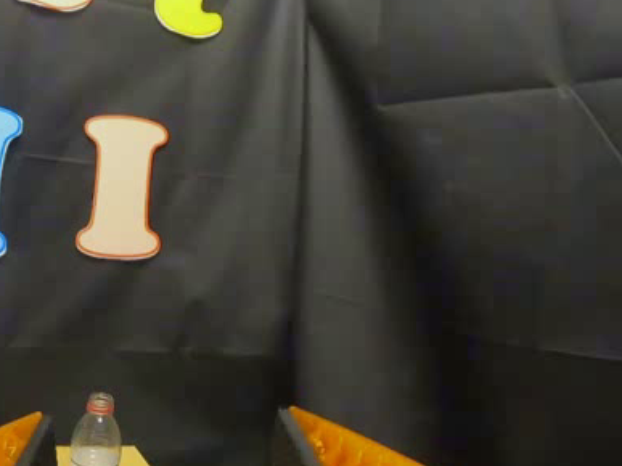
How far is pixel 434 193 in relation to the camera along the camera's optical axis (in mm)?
750

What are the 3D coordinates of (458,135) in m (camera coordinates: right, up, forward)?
(0.218, 0.151, 0.713)

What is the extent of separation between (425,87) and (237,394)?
755 mm

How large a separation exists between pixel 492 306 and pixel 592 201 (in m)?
0.21

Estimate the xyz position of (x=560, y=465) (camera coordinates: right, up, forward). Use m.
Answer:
(0.376, -0.359, 0.603)

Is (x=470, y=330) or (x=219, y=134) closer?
(x=470, y=330)

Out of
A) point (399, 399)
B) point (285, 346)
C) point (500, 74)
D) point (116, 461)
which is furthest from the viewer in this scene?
point (285, 346)

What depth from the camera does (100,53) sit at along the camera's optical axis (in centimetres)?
86.2

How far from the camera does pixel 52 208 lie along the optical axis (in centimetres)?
82.1

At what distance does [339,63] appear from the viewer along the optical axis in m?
0.91

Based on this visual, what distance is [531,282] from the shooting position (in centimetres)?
64.8

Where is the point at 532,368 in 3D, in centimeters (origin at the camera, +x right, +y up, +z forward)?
(31.6, -20.7, 64.9)

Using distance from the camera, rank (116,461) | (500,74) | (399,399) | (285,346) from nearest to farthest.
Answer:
(116,461) → (500,74) → (399,399) → (285,346)

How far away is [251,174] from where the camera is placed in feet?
3.27

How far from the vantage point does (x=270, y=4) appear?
1.02 metres

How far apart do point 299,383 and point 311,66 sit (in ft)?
2.25

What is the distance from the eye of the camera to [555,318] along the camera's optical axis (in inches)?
24.58

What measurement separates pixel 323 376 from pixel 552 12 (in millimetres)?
744

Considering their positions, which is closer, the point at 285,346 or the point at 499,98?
the point at 499,98

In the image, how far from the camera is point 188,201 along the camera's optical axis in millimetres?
970

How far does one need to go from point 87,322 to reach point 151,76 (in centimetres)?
55.2

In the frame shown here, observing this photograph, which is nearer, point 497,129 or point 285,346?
point 497,129

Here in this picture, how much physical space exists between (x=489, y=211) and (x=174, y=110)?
2.043 ft
